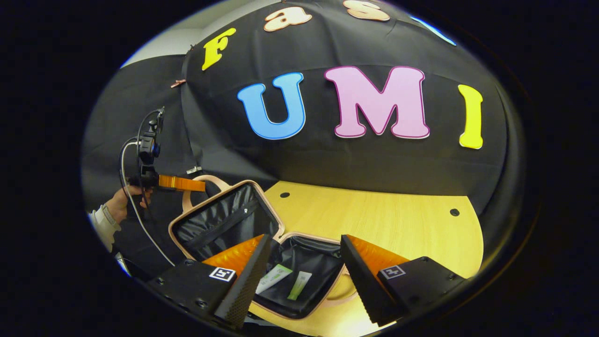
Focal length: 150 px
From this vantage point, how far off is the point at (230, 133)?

About 80.0cm

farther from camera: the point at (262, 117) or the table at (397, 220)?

The point at (262, 117)

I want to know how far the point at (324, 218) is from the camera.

About 58.7cm

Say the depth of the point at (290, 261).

About 34.3cm

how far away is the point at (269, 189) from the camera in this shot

About 88.3cm

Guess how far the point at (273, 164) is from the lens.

About 83.7cm

